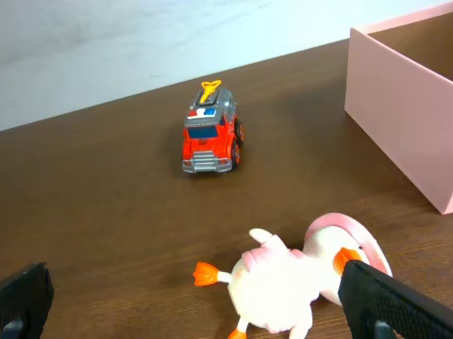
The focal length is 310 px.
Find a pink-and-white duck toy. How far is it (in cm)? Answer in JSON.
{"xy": [277, 279], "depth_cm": 19.1}
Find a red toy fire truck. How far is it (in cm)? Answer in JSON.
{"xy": [212, 132], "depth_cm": 32.3}
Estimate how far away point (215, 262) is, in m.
0.264
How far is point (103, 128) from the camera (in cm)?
51.8
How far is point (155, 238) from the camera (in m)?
0.302
